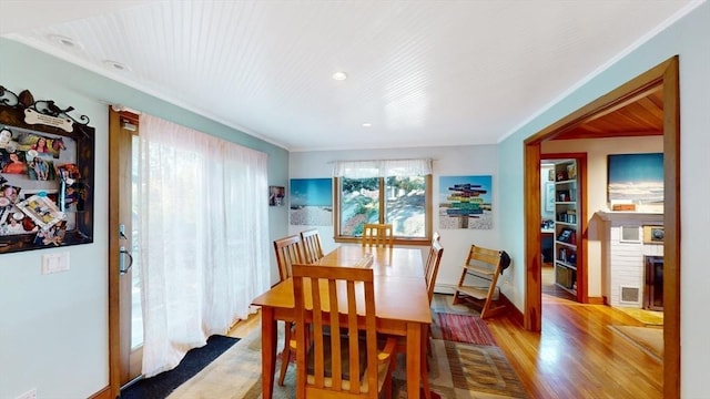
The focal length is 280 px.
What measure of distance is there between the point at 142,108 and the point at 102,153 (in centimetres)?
50

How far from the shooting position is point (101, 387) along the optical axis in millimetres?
1876

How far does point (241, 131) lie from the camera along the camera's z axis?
345 cm

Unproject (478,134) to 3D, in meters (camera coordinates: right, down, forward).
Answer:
(1.69, -0.89, 3.76)

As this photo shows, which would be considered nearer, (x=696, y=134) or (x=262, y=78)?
(x=696, y=134)

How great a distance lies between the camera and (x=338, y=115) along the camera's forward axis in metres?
2.91

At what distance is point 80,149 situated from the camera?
5.73ft

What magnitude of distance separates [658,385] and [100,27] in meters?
4.35

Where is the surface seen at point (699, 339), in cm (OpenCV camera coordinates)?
(153, 62, 122)

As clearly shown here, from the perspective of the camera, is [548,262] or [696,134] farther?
[548,262]

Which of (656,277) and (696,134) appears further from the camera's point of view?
(656,277)

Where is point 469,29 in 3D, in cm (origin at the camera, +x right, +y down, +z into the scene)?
(59, -88, 142)

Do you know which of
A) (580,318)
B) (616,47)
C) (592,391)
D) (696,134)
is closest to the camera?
(696,134)

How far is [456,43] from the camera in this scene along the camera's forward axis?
1.55m

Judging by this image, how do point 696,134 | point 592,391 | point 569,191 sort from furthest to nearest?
1. point 569,191
2. point 592,391
3. point 696,134

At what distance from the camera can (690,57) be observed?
49.4 inches

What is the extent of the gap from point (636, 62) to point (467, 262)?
113 inches

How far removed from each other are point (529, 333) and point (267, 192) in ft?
12.0

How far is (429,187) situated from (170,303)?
11.6 ft

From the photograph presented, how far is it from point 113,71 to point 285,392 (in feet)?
8.42

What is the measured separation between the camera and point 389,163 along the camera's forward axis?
14.4ft

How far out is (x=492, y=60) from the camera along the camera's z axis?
1743 mm

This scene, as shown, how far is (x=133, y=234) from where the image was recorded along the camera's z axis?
2.14 m
